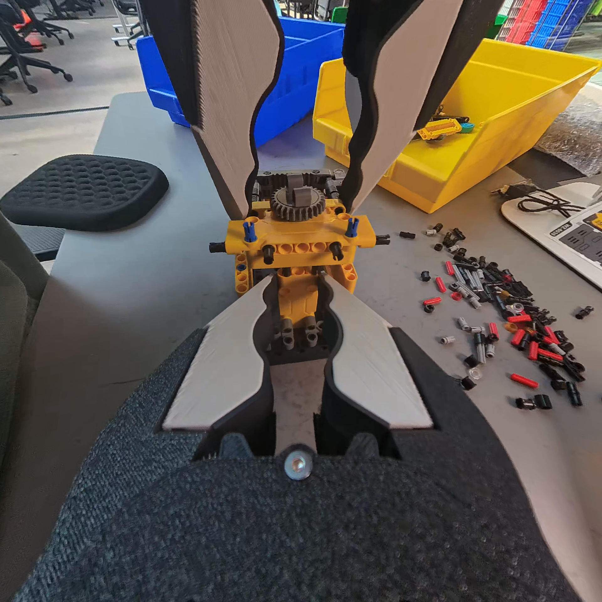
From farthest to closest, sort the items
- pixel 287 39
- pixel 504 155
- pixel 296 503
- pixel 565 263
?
pixel 287 39
pixel 504 155
pixel 565 263
pixel 296 503

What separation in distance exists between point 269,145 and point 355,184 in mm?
338

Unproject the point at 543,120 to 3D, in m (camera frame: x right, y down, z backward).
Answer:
(0.306, -0.228, -0.319)

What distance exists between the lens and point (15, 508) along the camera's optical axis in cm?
14.3

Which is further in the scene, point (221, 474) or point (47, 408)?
point (47, 408)

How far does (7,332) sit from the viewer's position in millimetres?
185

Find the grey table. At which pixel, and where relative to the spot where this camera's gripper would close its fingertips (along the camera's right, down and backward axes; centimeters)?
(146,261), offset (-15.6, -2.6, -10.3)

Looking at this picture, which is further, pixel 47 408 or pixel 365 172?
pixel 47 408

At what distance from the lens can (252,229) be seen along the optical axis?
115mm

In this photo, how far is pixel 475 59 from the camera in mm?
394

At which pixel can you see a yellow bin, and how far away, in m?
(440, 182), 0.252 m

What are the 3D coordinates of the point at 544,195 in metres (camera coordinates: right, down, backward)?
(0.304, -0.132, -0.316)

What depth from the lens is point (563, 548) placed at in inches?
5.30

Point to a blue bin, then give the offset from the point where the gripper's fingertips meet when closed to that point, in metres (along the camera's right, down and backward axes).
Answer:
(293, 81), offset (-0.012, -0.318, -0.230)

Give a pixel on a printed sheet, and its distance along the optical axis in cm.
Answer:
(569, 234), 26.8 cm

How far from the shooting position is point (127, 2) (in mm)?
2763

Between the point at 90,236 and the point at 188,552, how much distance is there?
335 mm

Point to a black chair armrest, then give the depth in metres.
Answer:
(85, 189), 0.296 metres

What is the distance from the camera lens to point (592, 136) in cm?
34.8

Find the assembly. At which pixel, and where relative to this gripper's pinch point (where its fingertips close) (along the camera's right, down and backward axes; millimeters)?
(300, 234), offset (0, -18, 29)

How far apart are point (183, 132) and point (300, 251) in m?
0.444

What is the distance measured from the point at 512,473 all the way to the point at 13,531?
236mm

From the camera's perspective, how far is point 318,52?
1.310 feet
